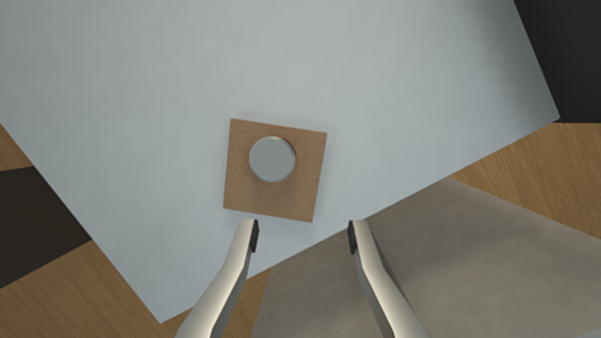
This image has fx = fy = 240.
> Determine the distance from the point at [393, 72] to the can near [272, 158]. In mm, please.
approximately 278 mm
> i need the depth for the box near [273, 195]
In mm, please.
approximately 476 mm
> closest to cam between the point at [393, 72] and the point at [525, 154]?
the point at [393, 72]
